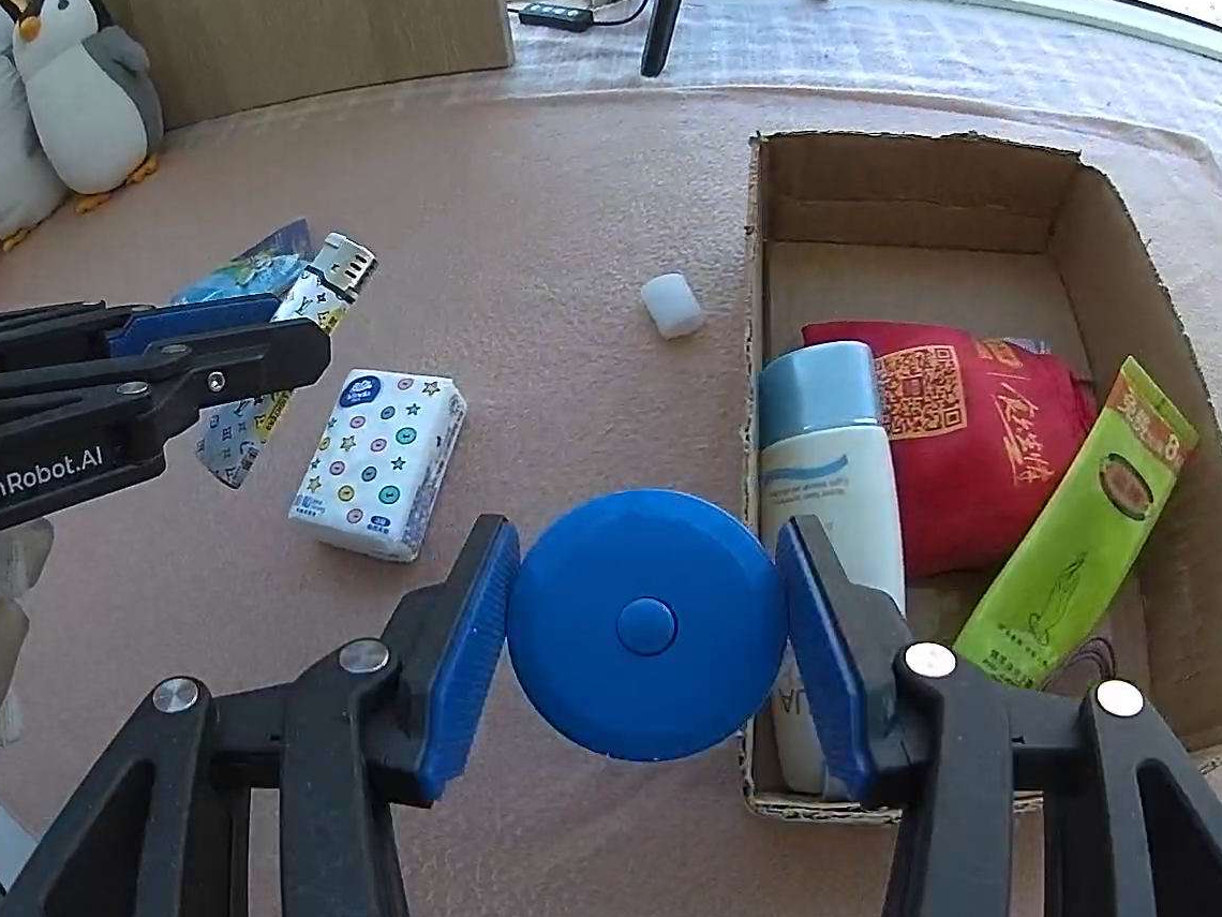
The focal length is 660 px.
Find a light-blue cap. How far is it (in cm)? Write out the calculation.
Location: (810, 387)
Endpoints: (758, 403), (876, 378)
Size in pixels = √((876 − 758)² + (403 − 378)²) = 121 px
True size ≈ 4.0 cm
Depth = focal length × true size / size in pixels = 660 × 4.0 / 121 = 21.8 cm
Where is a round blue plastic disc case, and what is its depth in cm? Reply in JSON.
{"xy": [643, 630], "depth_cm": 10.7}
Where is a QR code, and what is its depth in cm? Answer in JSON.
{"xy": [918, 378], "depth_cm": 21.5}
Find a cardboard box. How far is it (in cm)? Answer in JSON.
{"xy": [995, 238], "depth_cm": 29.7}
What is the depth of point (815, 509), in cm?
19.2
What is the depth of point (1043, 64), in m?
0.425
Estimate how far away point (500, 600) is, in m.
0.106
